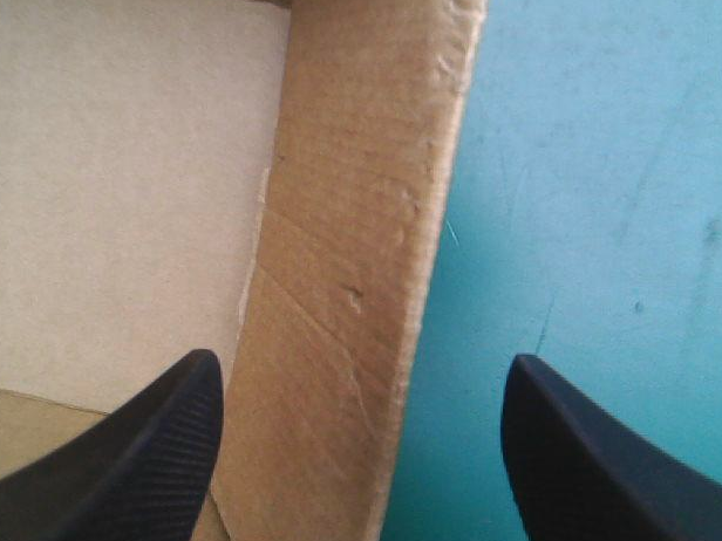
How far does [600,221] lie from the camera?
0.213m

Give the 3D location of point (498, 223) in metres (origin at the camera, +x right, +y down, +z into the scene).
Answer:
(0.052, -0.018, 0.217)

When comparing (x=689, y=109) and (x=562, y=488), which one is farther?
(x=689, y=109)

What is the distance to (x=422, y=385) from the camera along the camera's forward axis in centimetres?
22.9

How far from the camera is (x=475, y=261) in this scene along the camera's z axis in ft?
0.722

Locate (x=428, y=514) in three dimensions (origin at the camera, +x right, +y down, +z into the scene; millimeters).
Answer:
(27, 97, 237)

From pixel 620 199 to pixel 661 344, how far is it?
0.184 ft

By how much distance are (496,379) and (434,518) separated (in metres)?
0.061

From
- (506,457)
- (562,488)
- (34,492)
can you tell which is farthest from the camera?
(506,457)

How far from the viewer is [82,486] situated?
72 millimetres

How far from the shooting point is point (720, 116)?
0.204 metres

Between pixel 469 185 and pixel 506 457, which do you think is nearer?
pixel 506 457

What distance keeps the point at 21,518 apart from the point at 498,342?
183mm

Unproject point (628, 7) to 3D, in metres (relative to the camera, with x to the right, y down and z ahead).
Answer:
(0.094, -0.092, 0.201)

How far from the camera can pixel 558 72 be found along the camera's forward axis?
0.206m

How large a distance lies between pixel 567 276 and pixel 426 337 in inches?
2.27

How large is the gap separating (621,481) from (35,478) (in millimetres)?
74

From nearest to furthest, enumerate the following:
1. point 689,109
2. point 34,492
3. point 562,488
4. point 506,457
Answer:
1. point 34,492
2. point 562,488
3. point 506,457
4. point 689,109

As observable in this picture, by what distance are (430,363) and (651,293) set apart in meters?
0.085

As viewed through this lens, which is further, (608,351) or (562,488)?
(608,351)

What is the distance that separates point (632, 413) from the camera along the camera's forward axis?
8.82 inches

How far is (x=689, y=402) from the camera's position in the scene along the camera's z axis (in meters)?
0.221

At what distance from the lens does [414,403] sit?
23.0 cm
